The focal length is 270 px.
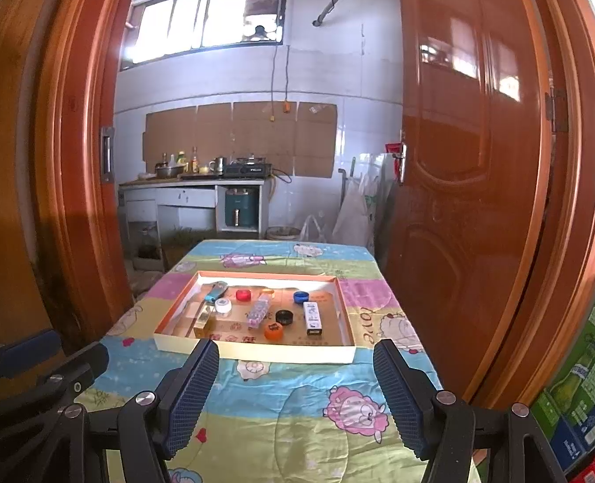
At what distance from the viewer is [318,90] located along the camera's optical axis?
2.101m

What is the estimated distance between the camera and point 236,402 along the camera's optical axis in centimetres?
28.4

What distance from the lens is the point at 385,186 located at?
1.807 m

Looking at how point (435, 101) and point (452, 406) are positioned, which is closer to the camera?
point (452, 406)

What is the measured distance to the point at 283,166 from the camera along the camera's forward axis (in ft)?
7.529

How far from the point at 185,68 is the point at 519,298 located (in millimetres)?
2844

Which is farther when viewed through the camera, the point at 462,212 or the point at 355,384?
the point at 462,212

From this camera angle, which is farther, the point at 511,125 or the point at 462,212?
the point at 462,212

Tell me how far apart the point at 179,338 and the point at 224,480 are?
21.5 cm

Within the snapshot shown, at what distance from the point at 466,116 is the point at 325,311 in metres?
0.681

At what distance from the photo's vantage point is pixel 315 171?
2.303 m

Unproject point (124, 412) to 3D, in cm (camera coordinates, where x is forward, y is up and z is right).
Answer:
(6.0, -5.2, -5.5)

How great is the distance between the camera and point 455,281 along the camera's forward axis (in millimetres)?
700

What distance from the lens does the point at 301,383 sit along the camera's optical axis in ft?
1.046

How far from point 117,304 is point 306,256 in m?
0.510

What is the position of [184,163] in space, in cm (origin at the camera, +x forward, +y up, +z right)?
(225.5, 73.0, -101.1)

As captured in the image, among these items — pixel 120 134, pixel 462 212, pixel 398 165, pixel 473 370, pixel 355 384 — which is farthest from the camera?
pixel 120 134

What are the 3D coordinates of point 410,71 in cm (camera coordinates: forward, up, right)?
(96.3, 76.7, 48.9)

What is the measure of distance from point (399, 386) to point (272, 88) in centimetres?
246.8

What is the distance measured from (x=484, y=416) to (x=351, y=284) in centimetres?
55.2

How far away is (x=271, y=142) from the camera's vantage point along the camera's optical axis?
2243 millimetres

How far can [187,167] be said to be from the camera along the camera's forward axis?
225.3cm

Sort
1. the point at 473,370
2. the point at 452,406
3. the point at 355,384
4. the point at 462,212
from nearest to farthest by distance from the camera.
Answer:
the point at 452,406 < the point at 355,384 < the point at 473,370 < the point at 462,212
